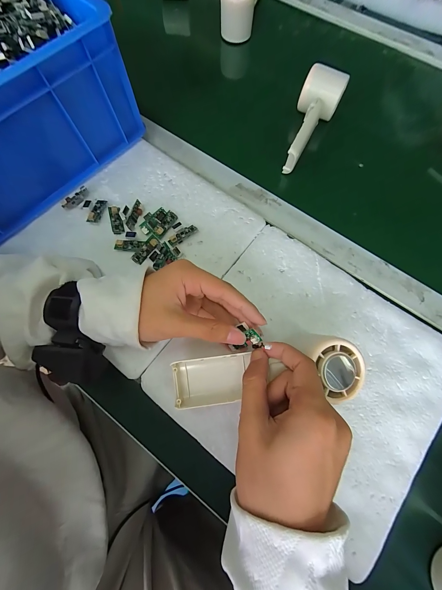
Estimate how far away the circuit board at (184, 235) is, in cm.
30.0
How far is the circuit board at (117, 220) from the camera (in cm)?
30.6
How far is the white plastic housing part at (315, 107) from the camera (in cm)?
34.3
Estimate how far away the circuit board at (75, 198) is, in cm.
31.4
